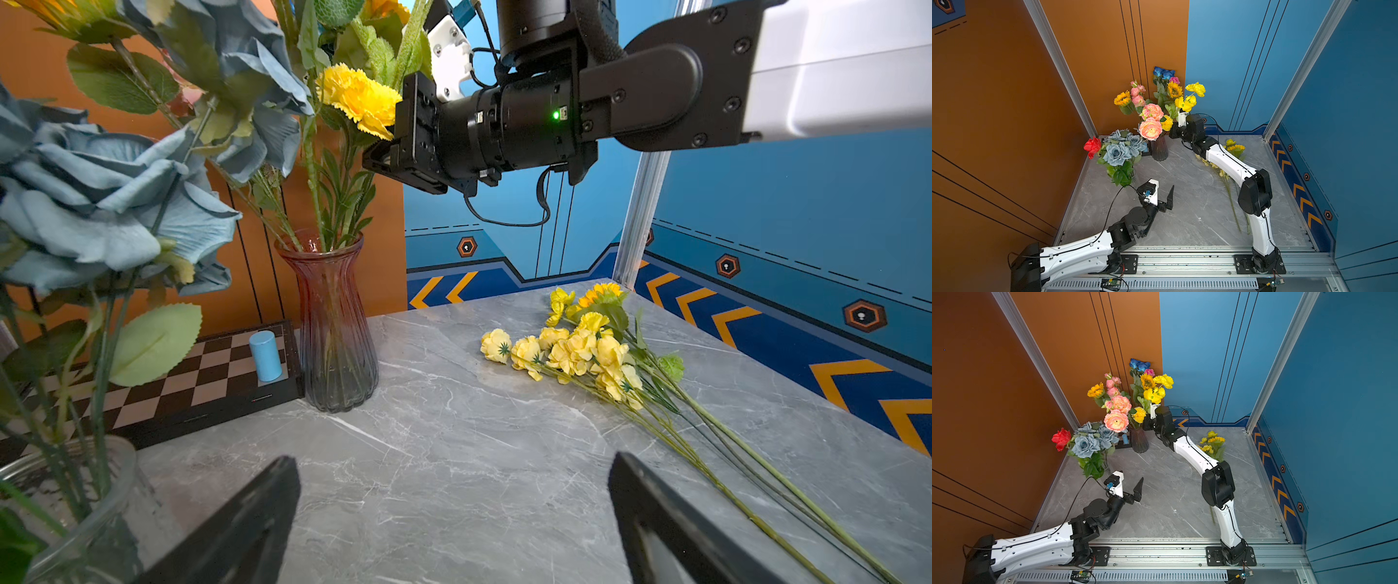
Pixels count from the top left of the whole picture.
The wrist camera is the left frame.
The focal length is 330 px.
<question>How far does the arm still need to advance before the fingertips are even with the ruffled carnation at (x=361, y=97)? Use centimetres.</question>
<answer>21.9 cm ahead.</answer>
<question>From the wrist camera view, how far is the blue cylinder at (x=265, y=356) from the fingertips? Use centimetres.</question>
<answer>approx 41.0 cm</answer>
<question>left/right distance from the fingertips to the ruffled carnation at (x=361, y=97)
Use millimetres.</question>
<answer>72 mm left to line up with the ruffled carnation at (x=361, y=97).</answer>
